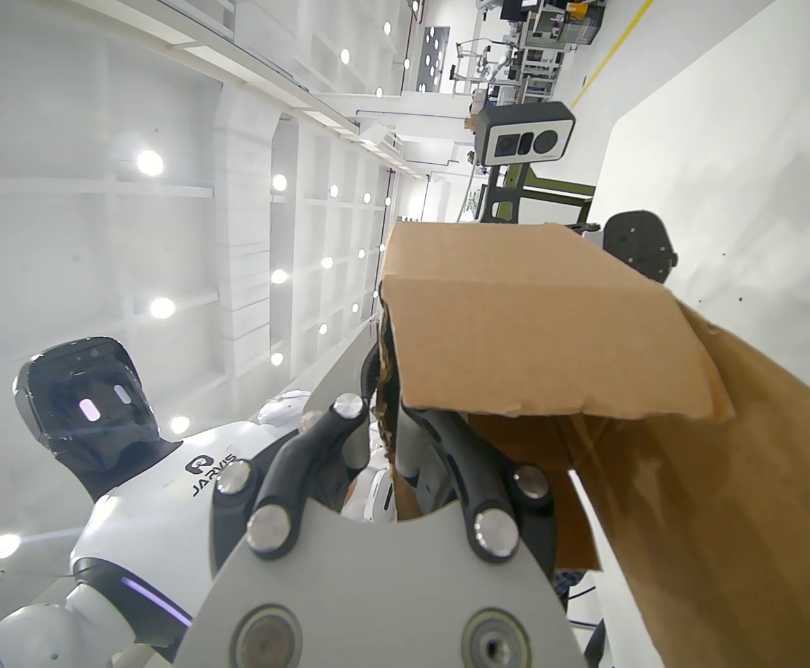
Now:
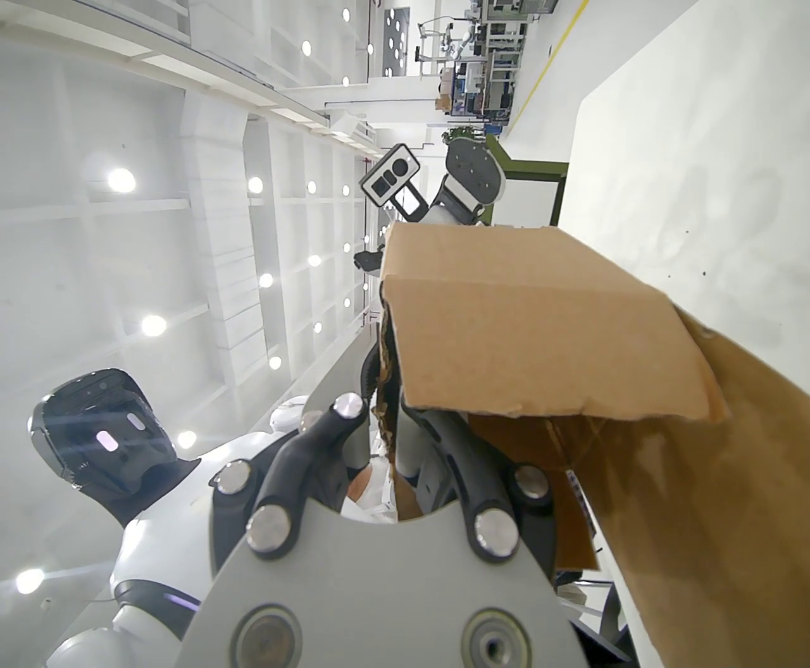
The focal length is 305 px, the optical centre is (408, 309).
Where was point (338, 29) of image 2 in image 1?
[377, 41]
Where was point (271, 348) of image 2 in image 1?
[275, 344]
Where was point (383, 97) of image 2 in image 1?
[414, 111]
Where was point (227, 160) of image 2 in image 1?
[255, 156]
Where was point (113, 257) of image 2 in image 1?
[132, 235]
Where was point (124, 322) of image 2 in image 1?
[133, 301]
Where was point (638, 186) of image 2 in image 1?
[671, 205]
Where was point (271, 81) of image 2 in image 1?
[307, 84]
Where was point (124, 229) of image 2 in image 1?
[147, 210]
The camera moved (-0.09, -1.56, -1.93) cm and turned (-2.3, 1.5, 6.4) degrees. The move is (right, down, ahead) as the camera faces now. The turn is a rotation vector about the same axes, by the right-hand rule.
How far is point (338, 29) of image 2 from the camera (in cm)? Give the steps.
Same point in image 1: (377, 41)
Lens distortion: too large to triangulate
Depth by eye ≈ 417.0 cm
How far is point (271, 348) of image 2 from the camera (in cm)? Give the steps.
Same point in image 1: (275, 344)
Lens distortion: small
With the camera's turn undone = (275, 344) rotated by (2.3, -1.5, -6.4) degrees = (270, 347)
Parallax in x = 270 - 271 = -1 px, too small to triangulate
Depth by eye ≈ 444.8 cm
